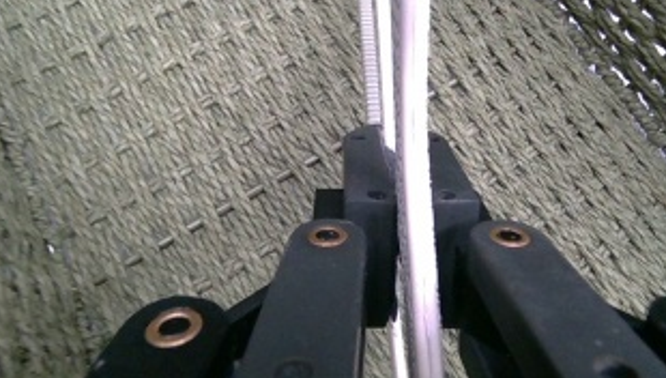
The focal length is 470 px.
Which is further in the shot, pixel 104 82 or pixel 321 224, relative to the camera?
pixel 104 82

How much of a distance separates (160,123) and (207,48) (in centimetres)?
4.2

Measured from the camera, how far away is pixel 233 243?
194mm

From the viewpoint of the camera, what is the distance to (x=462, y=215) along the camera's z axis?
0.281 ft

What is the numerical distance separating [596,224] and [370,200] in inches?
5.93

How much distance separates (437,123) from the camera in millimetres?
207

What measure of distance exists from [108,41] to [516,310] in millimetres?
219

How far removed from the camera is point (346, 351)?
5.5 centimetres

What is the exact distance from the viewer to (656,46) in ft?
0.61

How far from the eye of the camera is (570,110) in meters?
0.21

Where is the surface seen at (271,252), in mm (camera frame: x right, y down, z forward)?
(-25, 26, 193)

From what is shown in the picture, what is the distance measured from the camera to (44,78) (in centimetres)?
21.3

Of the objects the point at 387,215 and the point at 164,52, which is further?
the point at 164,52

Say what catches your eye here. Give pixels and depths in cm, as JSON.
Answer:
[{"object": "white bar", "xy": [411, 39], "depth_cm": 6.9}]

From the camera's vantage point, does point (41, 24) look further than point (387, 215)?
Yes

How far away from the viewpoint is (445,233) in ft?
0.28

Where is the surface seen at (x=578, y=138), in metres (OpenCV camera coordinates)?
(0.112, -0.023, 0.205)

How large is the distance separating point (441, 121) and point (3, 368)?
174mm
